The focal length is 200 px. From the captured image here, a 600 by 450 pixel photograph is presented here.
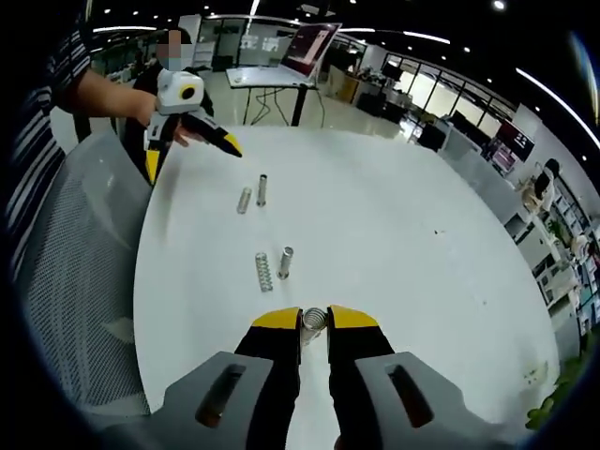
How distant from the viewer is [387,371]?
4.8cm

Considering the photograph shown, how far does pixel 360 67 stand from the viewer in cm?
382.1

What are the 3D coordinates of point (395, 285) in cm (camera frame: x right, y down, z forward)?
(13.9, 10.0, 28.5)

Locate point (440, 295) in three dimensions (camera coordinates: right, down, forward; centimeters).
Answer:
(24.1, 13.3, 28.6)

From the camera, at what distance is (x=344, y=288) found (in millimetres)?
265

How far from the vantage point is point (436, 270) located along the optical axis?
326 mm

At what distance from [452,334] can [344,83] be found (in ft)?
16.971

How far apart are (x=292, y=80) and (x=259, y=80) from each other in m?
0.112

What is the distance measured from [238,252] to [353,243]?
0.185 metres

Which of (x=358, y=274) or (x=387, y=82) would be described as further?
(x=387, y=82)

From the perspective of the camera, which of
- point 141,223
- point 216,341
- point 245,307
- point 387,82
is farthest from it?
point 387,82

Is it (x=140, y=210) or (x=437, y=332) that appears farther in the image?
(x=140, y=210)

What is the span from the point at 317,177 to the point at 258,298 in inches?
11.63

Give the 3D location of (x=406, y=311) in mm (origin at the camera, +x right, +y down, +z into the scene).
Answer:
(150, 136, 255)

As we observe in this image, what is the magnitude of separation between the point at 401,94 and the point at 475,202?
487.6cm

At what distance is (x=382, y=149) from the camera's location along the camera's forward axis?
26.22 inches

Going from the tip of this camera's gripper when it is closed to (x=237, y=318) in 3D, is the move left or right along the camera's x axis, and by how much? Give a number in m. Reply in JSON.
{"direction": "left", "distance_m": 0.087}

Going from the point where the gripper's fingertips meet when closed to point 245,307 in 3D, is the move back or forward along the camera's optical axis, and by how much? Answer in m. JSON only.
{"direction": "forward", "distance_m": 0.091}

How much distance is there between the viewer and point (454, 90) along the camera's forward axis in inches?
129.73

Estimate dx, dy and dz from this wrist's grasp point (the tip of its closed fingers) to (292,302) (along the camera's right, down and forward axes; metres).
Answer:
(-0.023, 0.039, 0.111)

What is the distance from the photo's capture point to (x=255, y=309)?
0.218 m

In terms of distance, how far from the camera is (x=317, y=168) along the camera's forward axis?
0.463 meters

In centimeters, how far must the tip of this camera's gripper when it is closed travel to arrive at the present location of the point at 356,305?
14.8

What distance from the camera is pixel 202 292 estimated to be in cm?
21.4

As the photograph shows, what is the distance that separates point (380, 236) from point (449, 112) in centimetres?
573.4

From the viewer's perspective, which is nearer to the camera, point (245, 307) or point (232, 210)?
point (245, 307)

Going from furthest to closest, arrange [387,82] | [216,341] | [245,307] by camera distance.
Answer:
[387,82]
[245,307]
[216,341]
